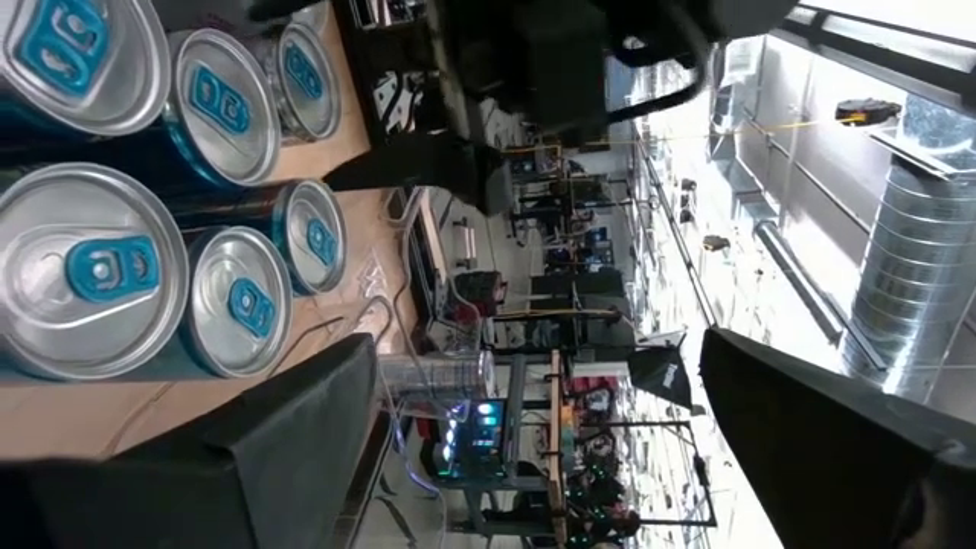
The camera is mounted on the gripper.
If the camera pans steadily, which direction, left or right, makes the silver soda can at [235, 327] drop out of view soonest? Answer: Right.
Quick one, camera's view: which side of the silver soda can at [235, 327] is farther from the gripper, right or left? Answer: Left.
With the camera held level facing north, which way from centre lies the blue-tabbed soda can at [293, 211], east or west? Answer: West.
